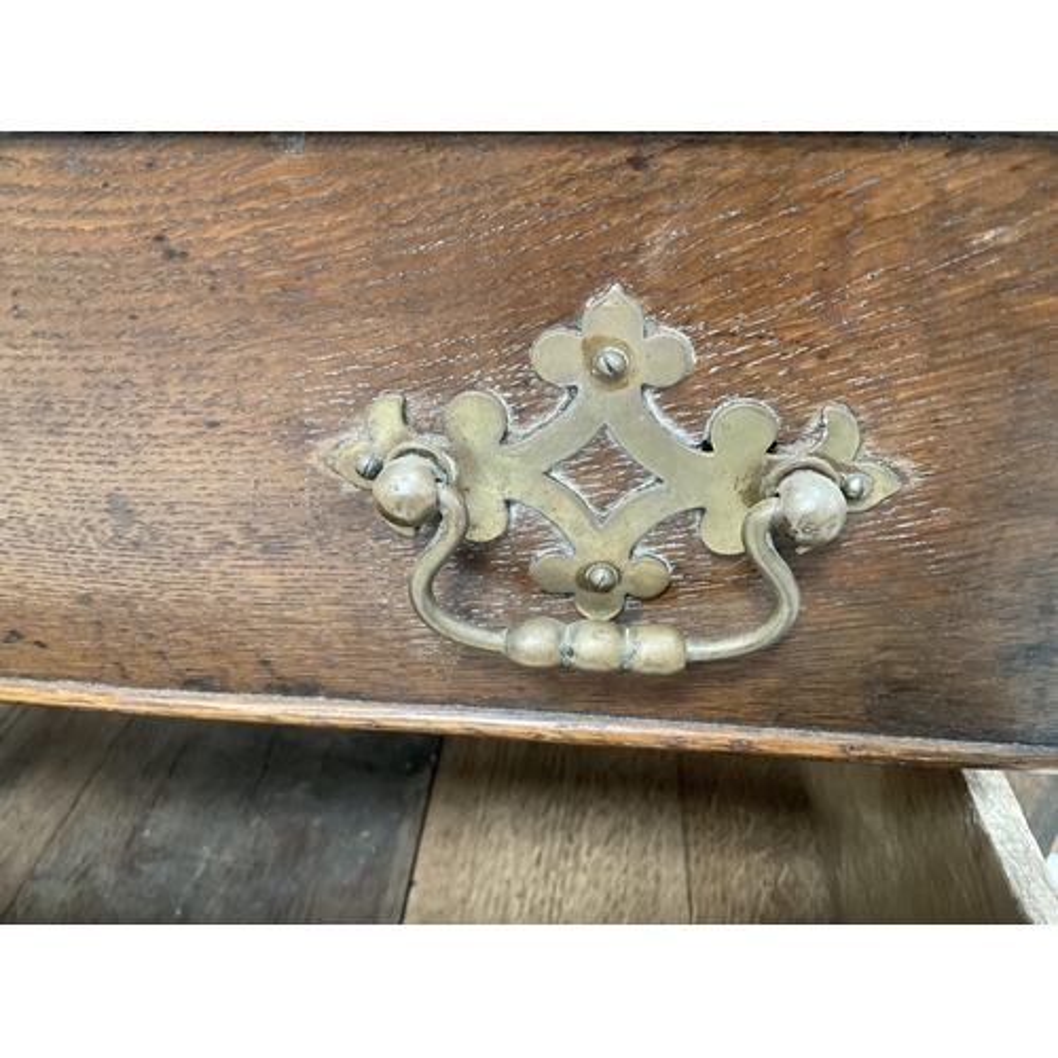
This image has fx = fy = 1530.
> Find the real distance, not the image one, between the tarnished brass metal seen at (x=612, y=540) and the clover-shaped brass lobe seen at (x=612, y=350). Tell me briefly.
Straight line: 4.6 centimetres.
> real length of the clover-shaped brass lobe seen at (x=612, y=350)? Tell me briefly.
Approximately 3.2 centimetres.
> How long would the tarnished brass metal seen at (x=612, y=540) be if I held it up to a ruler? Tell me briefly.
Roughly 11.6 centimetres.
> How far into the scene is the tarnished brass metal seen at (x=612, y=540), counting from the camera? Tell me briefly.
Its depth is about 33.2 centimetres.
